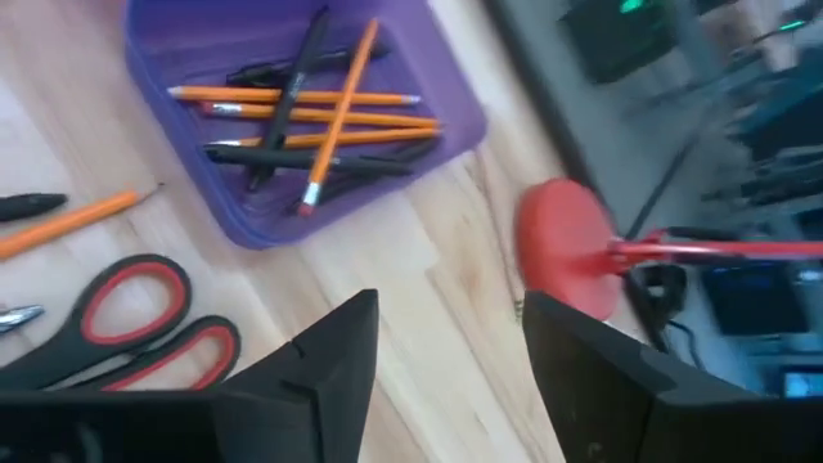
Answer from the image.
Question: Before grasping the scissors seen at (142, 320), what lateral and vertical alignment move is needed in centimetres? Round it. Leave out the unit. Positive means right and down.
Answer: [-14, 5]

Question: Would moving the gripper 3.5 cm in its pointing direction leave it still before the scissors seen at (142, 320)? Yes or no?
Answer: yes

